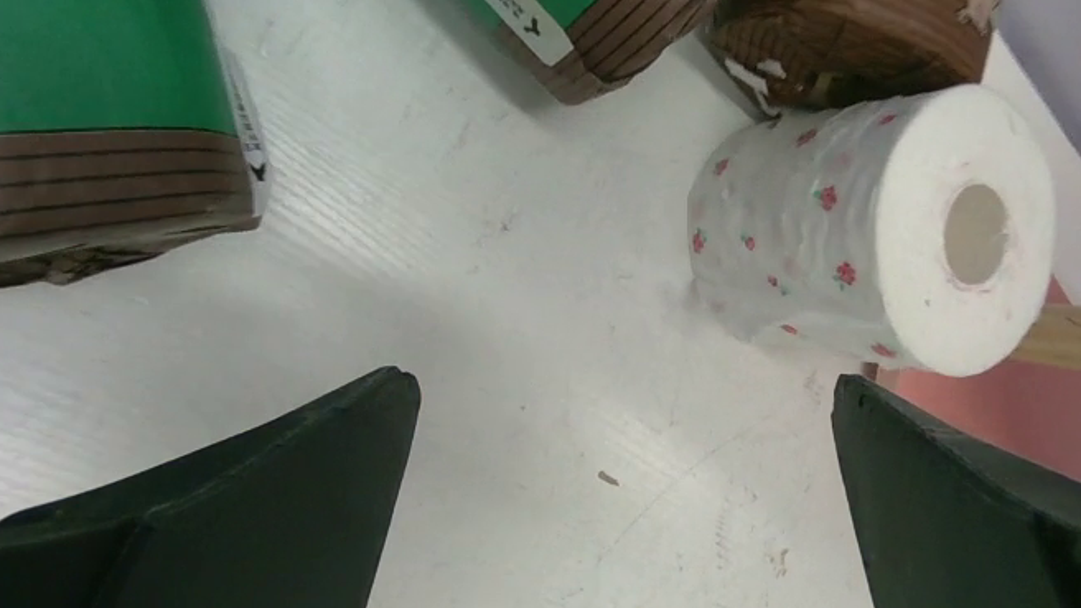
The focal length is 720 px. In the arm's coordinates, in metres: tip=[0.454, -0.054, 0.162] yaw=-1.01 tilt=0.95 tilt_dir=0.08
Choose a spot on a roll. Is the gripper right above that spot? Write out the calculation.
Roll: pixel (874, 206)
Where the gripper would land: (422, 321)
Error right in the image ≈ 0.121 m
Error up in the image ≈ 0.043 m
Image right, in the arm's axes = (cos(yaw), sin(yaw)) = (cos(-1.01), sin(-1.01)) = (0.532, -0.847)
Image up, in the arm's axes = (-sin(yaw), cos(yaw)) = (0.847, 0.532)
Move = error right * image right + error up * image up = 0.121 * (0.532, -0.847) + 0.043 * (0.847, 0.532) = (0.101, -0.080) m
Target = tip + move = (0.454, -0.054) + (0.101, -0.080) = (0.555, -0.134) m
Length of the move = sqrt(0.101^2 + (-0.080)^2) = 0.129 m
Lined up (within 0.02 m)? 0.129 >= 0.02, so no
